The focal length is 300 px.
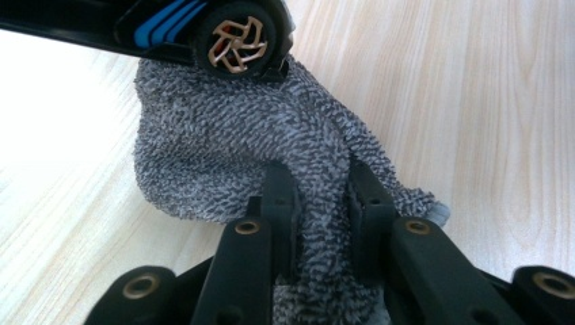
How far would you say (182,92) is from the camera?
0.312 ft

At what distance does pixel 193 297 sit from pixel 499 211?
0.528ft

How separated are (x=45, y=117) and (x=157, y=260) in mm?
128

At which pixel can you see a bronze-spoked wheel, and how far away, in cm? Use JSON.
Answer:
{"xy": [238, 41], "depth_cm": 7.4}

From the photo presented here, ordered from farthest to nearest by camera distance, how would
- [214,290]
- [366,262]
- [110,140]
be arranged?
[110,140] > [366,262] > [214,290]

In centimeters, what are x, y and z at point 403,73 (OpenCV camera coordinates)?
(7.9, -6.1, 20.0)

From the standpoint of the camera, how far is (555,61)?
202 mm

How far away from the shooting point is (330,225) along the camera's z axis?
0.084 metres

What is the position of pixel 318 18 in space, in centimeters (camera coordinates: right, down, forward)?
(2.3, -11.3, 22.8)

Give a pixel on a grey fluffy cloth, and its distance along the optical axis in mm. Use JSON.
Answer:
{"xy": [219, 150], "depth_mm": 101}

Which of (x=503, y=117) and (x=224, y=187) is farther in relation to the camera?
(x=503, y=117)

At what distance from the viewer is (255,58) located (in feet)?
0.265

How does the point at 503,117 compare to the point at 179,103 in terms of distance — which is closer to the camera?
the point at 179,103

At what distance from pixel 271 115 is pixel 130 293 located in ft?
0.199

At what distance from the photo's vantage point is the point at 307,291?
0.259 ft

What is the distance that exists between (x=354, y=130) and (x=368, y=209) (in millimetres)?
37

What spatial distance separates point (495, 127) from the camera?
0.179 meters

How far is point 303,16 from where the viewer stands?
230 mm

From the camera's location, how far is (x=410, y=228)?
7.2 cm
